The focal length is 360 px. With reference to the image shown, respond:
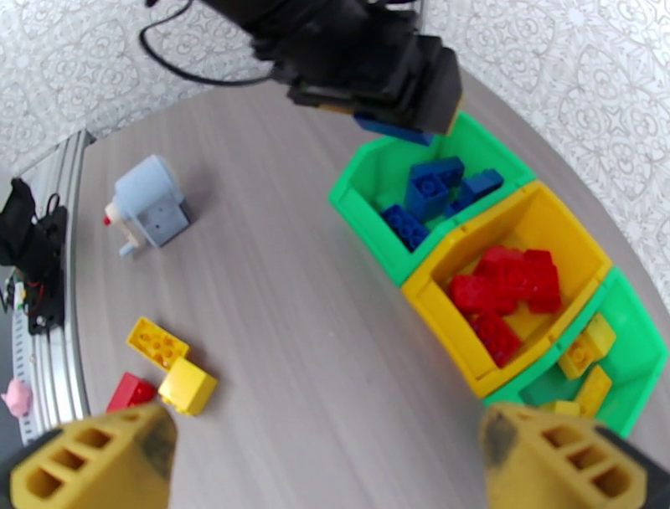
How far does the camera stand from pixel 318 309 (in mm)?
325

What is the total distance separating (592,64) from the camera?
32.1 cm

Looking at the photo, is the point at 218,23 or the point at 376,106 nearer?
the point at 376,106

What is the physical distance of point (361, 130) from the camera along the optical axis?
1.478 feet

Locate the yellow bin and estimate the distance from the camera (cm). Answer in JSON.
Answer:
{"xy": [435, 306], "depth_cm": 28.0}

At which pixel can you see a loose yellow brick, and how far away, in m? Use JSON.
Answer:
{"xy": [157, 341], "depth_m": 0.287}

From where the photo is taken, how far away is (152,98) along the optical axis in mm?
549

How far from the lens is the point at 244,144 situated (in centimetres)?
44.1

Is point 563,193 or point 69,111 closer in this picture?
point 563,193

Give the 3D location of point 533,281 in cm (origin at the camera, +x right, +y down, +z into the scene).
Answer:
(18.6, 2.2, 28.5)

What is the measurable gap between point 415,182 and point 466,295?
0.414ft

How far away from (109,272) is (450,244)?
1.192ft

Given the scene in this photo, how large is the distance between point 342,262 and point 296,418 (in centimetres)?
15.7

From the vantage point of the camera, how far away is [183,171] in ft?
1.378

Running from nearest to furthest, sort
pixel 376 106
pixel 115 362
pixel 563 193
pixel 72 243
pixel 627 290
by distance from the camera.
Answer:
1. pixel 376 106
2. pixel 627 290
3. pixel 115 362
4. pixel 72 243
5. pixel 563 193

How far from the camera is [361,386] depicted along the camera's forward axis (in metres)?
0.288

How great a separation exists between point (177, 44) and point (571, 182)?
27.14 inches

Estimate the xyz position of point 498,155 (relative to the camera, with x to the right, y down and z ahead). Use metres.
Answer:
(0.176, -0.109, 0.330)

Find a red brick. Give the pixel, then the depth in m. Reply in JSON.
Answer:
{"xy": [130, 392], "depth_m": 0.252}

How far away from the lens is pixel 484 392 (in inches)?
9.74
